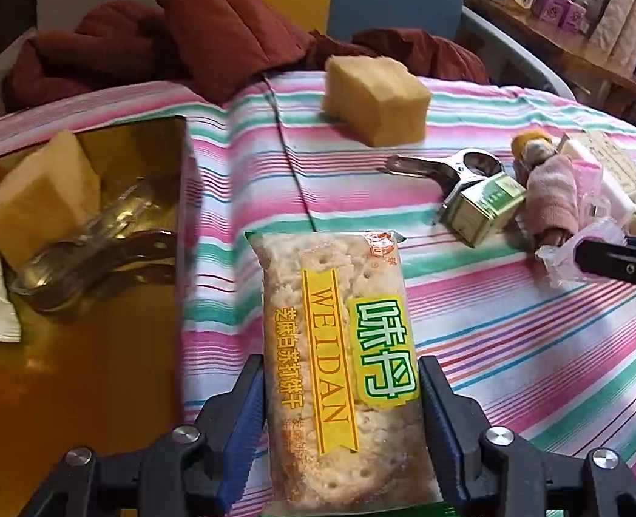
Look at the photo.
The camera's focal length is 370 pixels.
Q1. whether the gold tray at pixel (47,387) is farther from the viewer than the spot at (226,436)
Reply YES or NO.
A1. YES

Q2. From where this photo was taken, how far away is the cracker packet at pixel (341,369)?
A2. 10.4 cm

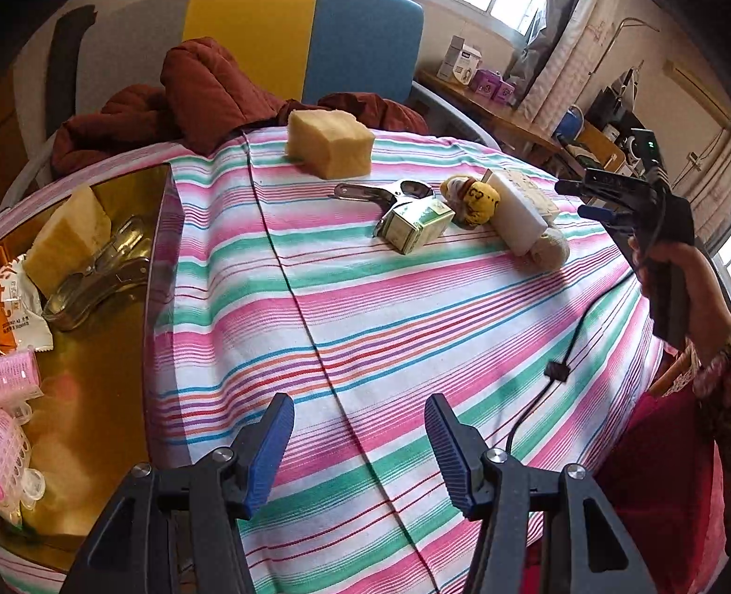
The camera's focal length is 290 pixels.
Q3. whether the spot at (495,180) is farther from the viewer than the spot at (152,495)
Reply YES or NO.
A3. YES

Q4. From where this photo was taken, how far away is the yellow plush toy at pixel (473,201)?
A4. 28.9 cm

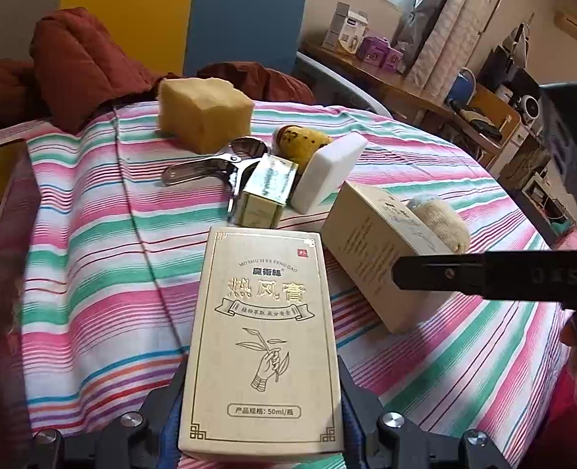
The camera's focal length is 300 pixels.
Q5. whether the dark red garment at pixel (74,70) is farther from the viewer than the spot at (257,288)
Reply YES or NO.
A5. YES

Q6. From where this photo was taken, how far away is the spot at (296,159)?
A6. 26.1 cm

